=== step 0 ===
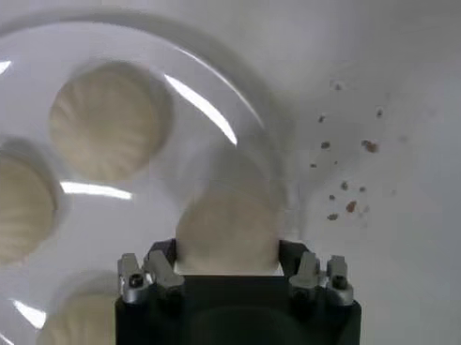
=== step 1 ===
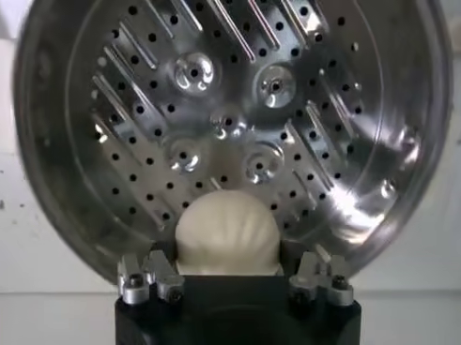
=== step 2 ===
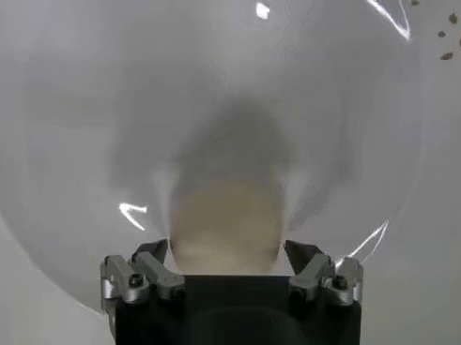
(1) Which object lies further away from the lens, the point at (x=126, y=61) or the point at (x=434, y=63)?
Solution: point at (x=434, y=63)
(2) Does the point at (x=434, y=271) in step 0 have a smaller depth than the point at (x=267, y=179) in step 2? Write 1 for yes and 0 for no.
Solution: 0
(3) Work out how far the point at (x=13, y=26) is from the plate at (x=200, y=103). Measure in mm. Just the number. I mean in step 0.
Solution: 160
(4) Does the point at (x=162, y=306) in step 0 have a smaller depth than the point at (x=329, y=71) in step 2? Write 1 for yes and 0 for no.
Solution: 1
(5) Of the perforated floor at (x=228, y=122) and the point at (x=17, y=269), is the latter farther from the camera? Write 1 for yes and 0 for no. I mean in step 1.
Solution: 1
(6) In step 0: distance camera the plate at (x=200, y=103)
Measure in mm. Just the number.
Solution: 247
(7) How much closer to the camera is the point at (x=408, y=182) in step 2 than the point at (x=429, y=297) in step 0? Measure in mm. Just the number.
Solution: 44
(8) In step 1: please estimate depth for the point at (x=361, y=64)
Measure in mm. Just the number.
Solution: 274
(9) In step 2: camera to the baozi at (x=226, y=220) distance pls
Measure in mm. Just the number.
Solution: 235
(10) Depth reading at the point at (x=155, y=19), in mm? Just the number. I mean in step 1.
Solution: 248
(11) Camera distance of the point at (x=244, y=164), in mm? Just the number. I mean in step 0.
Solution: 258
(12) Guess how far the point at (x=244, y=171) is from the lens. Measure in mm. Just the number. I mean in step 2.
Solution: 243
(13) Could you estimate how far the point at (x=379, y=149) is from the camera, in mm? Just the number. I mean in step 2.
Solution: 255
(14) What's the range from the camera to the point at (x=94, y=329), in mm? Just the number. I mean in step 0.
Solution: 237
